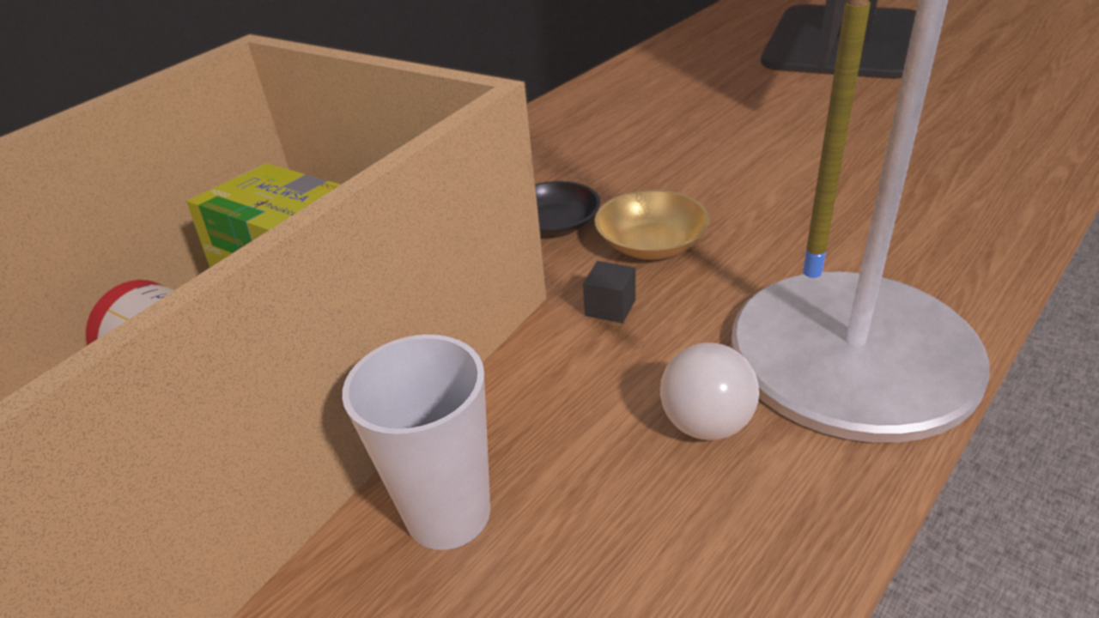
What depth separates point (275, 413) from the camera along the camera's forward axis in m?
0.371

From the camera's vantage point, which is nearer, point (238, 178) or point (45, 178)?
point (45, 178)

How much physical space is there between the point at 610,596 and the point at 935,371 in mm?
247

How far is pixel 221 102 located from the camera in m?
0.572

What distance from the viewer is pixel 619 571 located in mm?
389

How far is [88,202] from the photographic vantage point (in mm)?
510

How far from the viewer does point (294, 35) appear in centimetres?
90.5

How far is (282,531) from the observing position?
15.72 inches

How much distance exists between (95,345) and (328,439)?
0.462ft

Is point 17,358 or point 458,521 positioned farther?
point 17,358

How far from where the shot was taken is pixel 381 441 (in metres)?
0.343

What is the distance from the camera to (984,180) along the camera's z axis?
0.657 m

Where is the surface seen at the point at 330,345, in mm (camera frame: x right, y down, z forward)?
(-113, 19, 390)

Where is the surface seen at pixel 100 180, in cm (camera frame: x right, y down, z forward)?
(-30.4, -8.7, 51.2)

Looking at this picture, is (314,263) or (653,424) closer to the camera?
(314,263)

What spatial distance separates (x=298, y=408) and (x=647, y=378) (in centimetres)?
22.4

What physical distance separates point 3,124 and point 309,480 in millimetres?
564
